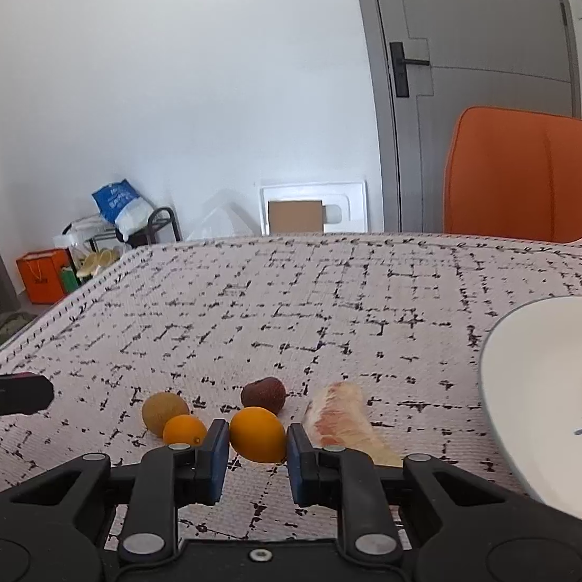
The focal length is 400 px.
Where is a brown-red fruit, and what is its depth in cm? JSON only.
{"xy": [264, 394], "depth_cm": 22.2}
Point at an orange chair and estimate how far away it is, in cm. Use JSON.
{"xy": [552, 177], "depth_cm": 53.8}
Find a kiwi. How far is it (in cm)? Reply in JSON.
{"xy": [165, 411], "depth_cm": 21.9}
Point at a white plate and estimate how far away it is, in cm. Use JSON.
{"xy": [530, 336], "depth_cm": 20.2}
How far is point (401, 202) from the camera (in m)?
1.50
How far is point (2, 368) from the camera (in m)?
0.32
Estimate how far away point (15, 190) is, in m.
2.10
